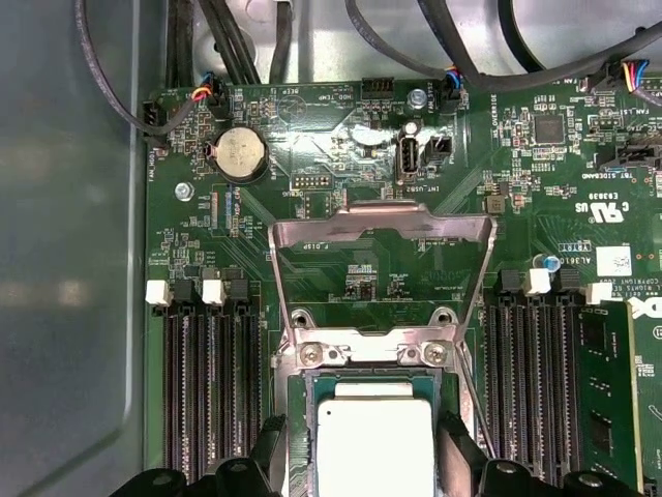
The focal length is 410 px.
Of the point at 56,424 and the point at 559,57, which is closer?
the point at 56,424

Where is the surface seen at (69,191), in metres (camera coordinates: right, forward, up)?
(-0.081, 0.126, 0.020)

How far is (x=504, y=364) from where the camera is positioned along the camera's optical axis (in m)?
0.154

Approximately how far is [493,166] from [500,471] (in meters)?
0.110

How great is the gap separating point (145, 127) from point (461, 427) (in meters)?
0.155

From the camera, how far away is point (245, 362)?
15.8 cm

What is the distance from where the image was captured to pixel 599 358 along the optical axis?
138 mm

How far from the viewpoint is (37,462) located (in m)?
0.110

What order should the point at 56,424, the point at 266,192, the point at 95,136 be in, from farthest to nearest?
the point at 266,192
the point at 95,136
the point at 56,424

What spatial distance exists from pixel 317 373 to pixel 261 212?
6.6 cm

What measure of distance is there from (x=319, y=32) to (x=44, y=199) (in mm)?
132

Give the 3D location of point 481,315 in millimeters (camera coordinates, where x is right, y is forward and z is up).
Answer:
(59, 158, -23)

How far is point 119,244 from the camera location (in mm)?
152

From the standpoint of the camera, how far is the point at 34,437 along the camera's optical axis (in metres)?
0.109

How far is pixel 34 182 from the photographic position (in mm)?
112

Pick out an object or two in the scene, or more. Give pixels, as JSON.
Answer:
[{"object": "cpu cover", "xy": [382, 214]}]

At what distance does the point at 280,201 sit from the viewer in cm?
16.4

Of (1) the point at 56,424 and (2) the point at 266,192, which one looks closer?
(1) the point at 56,424
